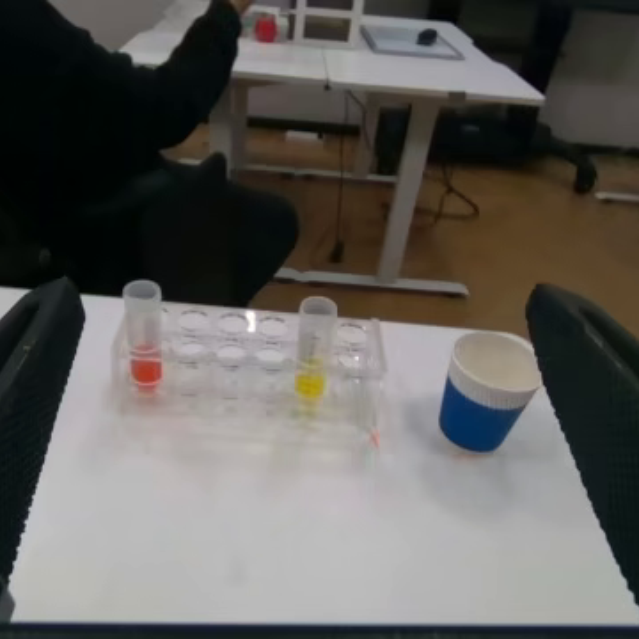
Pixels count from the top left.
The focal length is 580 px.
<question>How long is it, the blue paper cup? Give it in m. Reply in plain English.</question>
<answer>It comes to about 0.10m.</answer>
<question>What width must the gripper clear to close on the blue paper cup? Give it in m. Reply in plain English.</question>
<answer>That'd be about 0.06m.</answer>
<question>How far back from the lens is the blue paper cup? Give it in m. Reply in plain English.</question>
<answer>The blue paper cup sits about 0.49m away.</answer>
